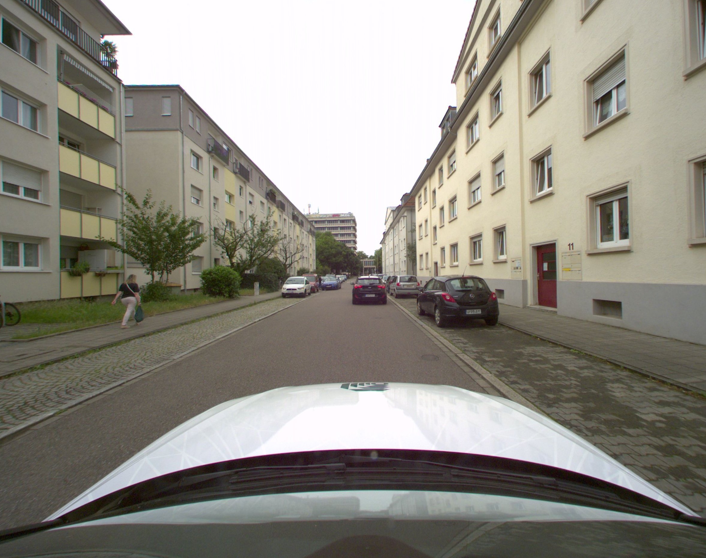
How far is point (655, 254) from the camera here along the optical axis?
5822 millimetres

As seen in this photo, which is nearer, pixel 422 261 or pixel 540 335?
pixel 540 335

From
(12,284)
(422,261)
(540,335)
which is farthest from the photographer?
(422,261)

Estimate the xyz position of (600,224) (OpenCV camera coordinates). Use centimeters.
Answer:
(652, -142, 746)

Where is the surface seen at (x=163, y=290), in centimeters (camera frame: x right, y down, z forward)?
(-958, 57, 1503)

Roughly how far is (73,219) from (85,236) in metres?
0.91

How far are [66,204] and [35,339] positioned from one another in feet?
38.2

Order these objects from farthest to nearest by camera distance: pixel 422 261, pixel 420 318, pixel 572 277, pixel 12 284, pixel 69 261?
1. pixel 422 261
2. pixel 69 261
3. pixel 12 284
4. pixel 420 318
5. pixel 572 277

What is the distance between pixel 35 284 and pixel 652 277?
65.4ft

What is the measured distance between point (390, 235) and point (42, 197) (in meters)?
49.4

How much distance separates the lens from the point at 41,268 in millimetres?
12572

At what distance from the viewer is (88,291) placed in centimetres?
1441

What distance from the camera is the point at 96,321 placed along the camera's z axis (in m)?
9.53

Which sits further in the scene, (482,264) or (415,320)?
(482,264)

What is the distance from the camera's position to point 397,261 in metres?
49.9

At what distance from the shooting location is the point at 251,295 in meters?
21.7

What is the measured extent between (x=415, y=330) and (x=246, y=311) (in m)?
8.85

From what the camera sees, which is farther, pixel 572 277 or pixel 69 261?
pixel 69 261

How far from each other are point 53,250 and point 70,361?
10.2 m

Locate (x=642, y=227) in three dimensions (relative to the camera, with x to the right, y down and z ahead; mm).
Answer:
(6241, -1100, 6079)

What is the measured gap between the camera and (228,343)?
7.12m

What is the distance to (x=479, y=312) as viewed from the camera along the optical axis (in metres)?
7.85

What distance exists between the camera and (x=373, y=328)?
329 inches
